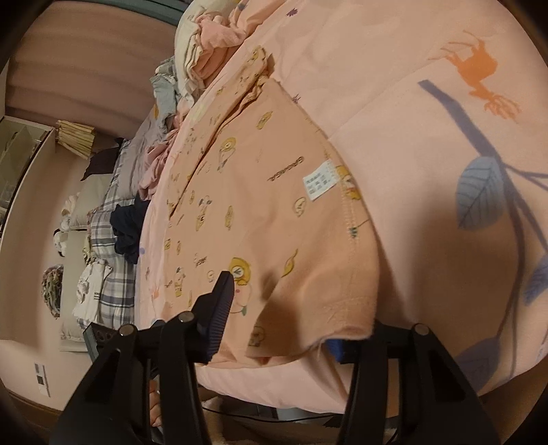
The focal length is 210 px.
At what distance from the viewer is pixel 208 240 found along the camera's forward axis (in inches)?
8.83

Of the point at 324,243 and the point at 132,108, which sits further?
the point at 132,108

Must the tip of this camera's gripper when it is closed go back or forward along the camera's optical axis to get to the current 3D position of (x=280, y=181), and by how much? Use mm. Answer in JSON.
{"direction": "forward", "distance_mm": 25}

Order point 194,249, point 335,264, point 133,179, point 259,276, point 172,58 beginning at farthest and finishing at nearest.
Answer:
point 133,179
point 172,58
point 194,249
point 259,276
point 335,264

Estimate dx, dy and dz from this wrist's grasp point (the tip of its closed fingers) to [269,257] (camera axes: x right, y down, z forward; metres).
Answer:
(-0.005, -0.014, 0.013)

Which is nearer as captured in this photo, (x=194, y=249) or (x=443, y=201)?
(x=443, y=201)

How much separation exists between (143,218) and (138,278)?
0.768 feet

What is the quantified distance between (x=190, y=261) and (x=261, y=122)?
19.0 centimetres

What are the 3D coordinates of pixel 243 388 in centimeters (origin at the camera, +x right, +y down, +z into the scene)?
(-2.9, 15.3, 15.1)

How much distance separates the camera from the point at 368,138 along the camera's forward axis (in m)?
0.11

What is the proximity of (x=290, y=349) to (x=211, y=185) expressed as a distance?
0.710 ft

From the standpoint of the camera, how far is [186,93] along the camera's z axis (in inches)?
18.94

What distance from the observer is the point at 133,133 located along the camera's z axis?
4.344 ft

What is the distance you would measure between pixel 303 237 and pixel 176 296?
9.88 inches

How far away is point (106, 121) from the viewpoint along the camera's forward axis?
1119 millimetres

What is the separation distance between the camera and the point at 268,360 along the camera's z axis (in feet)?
0.34

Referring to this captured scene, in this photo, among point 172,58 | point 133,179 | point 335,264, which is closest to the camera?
point 335,264

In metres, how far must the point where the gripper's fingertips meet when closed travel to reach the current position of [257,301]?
0.02

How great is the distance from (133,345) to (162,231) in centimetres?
44.8

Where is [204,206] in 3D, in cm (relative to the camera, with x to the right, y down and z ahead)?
(-9.0, -2.2, 25.9)

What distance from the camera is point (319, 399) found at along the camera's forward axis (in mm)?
98

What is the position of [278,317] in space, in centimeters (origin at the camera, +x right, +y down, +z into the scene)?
(0.2, 5.2, 10.9)

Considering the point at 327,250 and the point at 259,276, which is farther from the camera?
the point at 259,276

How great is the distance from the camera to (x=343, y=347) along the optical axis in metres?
0.07

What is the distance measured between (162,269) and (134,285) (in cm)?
51.9

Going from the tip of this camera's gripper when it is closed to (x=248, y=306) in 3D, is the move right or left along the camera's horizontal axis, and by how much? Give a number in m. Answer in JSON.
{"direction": "left", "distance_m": 0.021}

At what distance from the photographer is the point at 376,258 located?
0.09 meters
